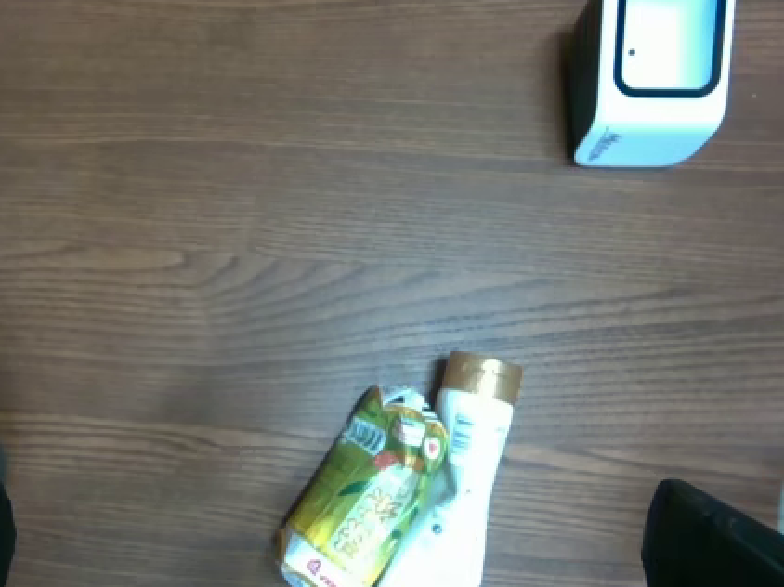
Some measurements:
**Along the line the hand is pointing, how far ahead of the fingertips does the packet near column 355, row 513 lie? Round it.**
8 in or so.

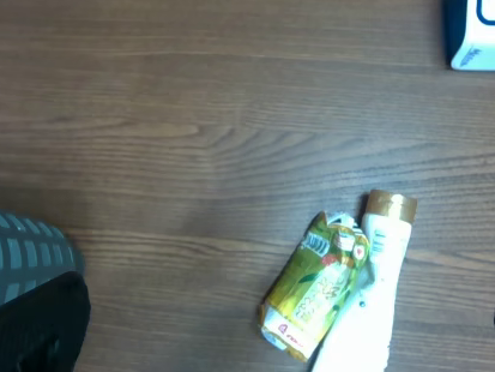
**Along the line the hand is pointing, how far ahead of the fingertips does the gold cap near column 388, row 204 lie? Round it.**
10 in or so.

